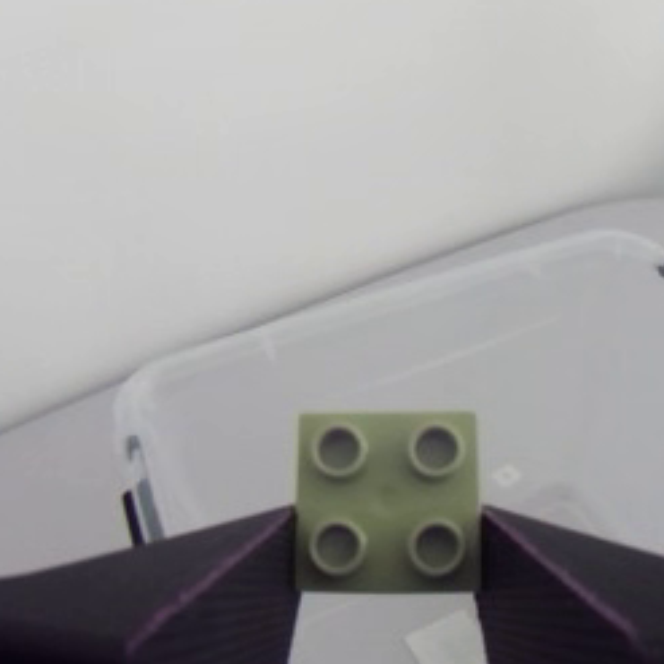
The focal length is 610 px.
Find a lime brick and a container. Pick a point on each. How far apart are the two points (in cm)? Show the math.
Lime brick: pixel (388, 495), depth: about 9.8 cm
Container: pixel (200, 388), depth: about 24.5 cm
Difference across the image: about 7.8 cm
Depth difference = 24.5 - 9.8 = 14.7 cm
Straight-line distance = sqrt(difference across the image^2 + depth difference^2) = sqrt(7.8^2 + 14.7^2) = 16.6 cm
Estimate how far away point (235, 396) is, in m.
0.255
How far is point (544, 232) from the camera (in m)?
0.702
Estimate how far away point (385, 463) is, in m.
0.099
